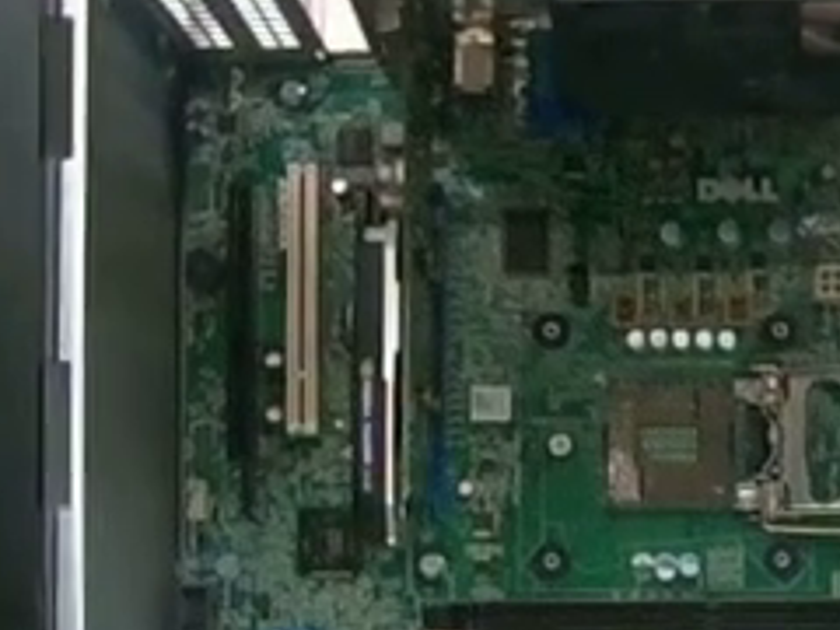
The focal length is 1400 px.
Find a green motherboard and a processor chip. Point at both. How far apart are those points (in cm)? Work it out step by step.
Green motherboard: at (558, 393), depth ≈ 45.3 cm
Processor chip: at (666, 428), depth ≈ 45.2 cm
Offset in the image plane ≈ 3.7 cm
Depth offset = 45.3 - 45.2 = 0.1 cm
Total distance = √(offset in the image plane² + depth offset²) = √(3.7² + 0.1²) = 3.7 cm
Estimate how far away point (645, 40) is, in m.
0.341
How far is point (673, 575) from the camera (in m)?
0.451
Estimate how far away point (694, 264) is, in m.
0.454
